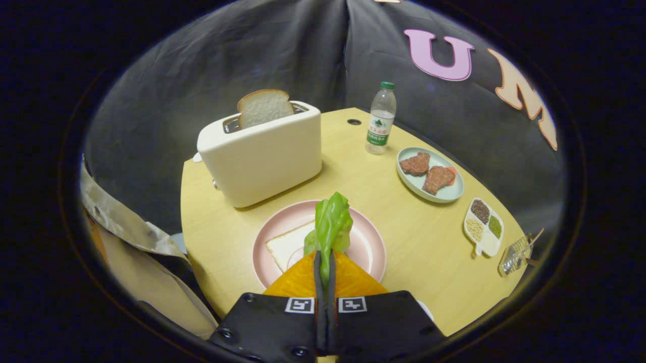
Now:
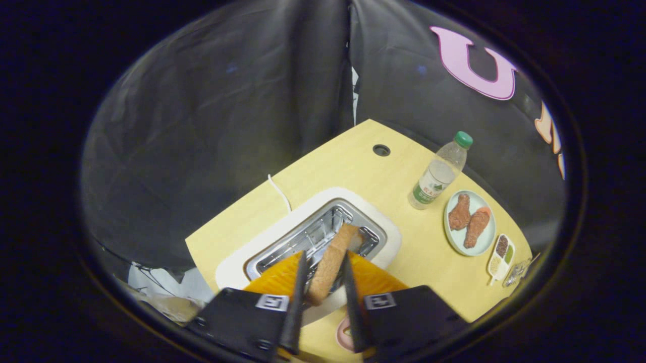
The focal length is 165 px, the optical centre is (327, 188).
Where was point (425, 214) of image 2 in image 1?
[381, 159]
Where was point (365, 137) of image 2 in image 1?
[342, 115]
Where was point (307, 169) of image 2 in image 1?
hidden
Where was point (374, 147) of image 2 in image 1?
[348, 120]
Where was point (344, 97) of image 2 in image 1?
[338, 92]
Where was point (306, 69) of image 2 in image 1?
[308, 66]
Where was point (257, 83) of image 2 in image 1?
[272, 72]
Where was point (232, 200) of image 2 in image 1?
hidden
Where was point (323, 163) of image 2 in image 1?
hidden
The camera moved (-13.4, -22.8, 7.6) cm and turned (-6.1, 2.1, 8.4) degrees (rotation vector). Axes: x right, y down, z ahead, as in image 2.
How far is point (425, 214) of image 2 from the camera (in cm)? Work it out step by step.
In image 1: (381, 159)
Lens distortion: too large to triangulate
Depth ≈ 35.4 cm
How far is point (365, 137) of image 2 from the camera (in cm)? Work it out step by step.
In image 1: (342, 115)
Lens distortion: too large to triangulate
Depth ≈ 53.1 cm
